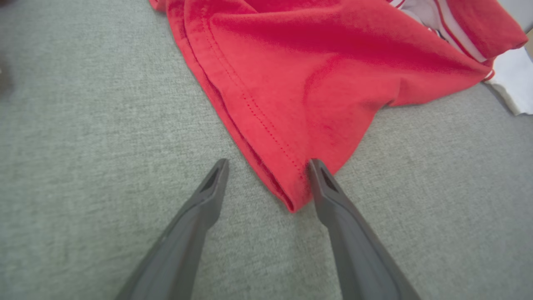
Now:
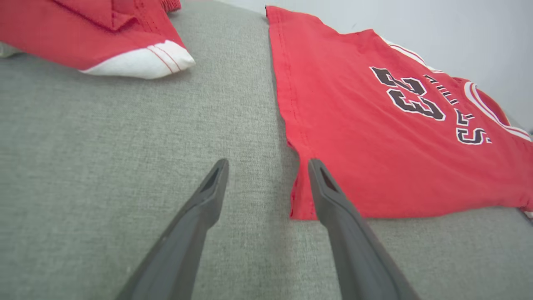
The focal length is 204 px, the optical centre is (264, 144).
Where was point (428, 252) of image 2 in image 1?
[403, 256]
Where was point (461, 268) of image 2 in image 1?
[450, 259]
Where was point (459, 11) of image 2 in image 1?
out of view
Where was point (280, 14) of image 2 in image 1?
out of view
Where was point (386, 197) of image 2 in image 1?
hidden
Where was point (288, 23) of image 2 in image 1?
out of view
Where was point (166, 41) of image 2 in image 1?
out of view
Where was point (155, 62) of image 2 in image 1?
out of view
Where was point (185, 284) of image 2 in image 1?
on the gripper
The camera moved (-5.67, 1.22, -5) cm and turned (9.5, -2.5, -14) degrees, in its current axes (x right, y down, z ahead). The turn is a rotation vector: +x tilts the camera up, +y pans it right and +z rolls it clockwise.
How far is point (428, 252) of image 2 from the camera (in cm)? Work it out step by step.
Match in image 1: (403, 256)
Lens distortion: too large to triangulate
Estimated depth: about 13.3 cm
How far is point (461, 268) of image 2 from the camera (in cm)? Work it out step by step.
Match in image 1: (450, 259)
Lens distortion: too large to triangulate
Estimated depth: about 13.5 cm
